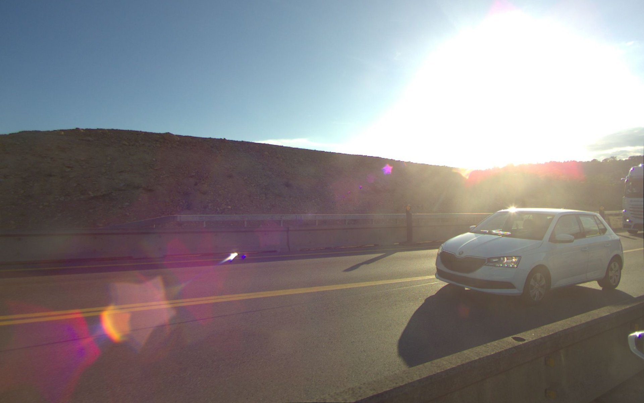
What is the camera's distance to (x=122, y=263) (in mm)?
8058

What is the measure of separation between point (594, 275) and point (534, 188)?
1339 inches

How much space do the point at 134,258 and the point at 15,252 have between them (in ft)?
8.12

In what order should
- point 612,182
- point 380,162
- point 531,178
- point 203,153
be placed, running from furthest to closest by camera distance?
point 612,182, point 531,178, point 380,162, point 203,153

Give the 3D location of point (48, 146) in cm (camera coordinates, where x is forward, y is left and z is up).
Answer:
(1434, 1199, 237)

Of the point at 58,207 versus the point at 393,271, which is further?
the point at 58,207

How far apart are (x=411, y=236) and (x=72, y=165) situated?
47.6 ft

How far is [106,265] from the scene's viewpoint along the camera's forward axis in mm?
7677

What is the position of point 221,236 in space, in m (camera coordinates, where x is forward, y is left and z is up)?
(9.86, 3.09, -0.95)

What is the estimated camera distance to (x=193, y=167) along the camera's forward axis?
648 inches

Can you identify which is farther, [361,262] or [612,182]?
[612,182]

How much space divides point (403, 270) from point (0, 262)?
9.30m

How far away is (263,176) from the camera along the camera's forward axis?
1811 cm

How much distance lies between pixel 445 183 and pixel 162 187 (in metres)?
21.4

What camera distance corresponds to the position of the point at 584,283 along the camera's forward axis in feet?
21.0

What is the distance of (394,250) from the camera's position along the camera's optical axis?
1041 cm

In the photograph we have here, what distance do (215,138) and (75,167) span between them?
25.7 feet

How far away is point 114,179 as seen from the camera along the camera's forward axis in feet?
46.2

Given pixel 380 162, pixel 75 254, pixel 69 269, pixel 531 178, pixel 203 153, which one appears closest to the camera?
pixel 69 269

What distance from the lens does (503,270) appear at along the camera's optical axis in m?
5.50

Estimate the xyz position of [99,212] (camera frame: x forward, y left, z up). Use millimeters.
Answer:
(12252, 8359, -293)

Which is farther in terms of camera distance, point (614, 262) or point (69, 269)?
point (69, 269)

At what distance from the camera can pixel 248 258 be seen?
8773 millimetres
